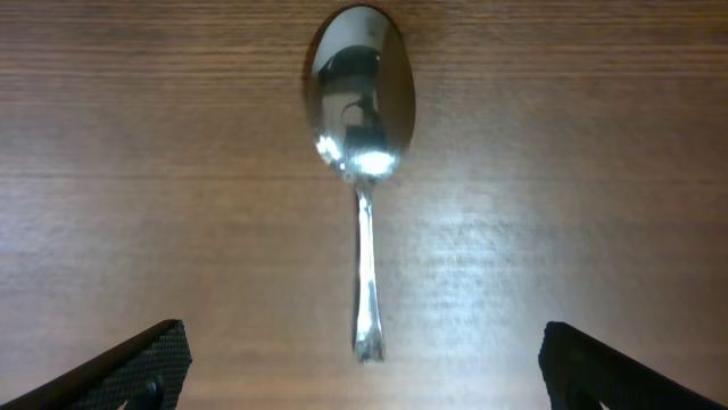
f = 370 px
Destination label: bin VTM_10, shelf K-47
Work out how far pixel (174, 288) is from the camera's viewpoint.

Approx. 20.2 centimetres.

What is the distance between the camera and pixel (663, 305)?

Approx. 20.2 centimetres.

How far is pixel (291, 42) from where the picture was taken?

Approx. 14.1 centimetres.

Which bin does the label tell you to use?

VTM_10

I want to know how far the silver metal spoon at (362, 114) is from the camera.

Approx. 14.6 centimetres.

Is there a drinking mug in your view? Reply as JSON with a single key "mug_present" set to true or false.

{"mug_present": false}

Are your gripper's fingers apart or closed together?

Apart

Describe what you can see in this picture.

A shiny metal spoon lies on a brown wooden surface, with two dark gripper fingers visible at the bottom corners.

